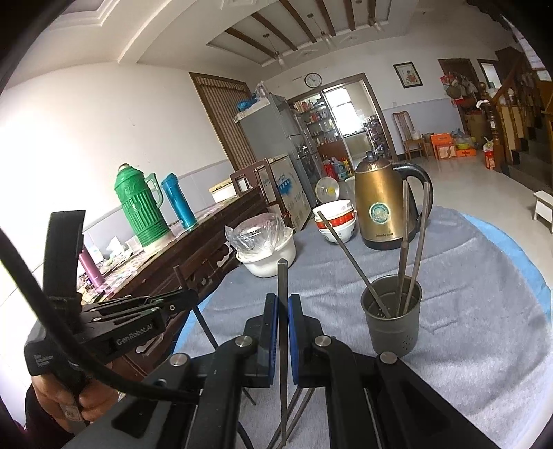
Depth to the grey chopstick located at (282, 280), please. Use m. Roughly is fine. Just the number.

0.13

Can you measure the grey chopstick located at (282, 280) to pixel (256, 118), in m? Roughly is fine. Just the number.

3.17

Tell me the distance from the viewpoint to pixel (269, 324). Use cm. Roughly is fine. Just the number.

9

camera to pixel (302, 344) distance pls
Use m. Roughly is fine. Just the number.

0.08

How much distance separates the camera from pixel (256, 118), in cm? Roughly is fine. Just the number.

269

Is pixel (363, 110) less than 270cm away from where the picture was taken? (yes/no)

no

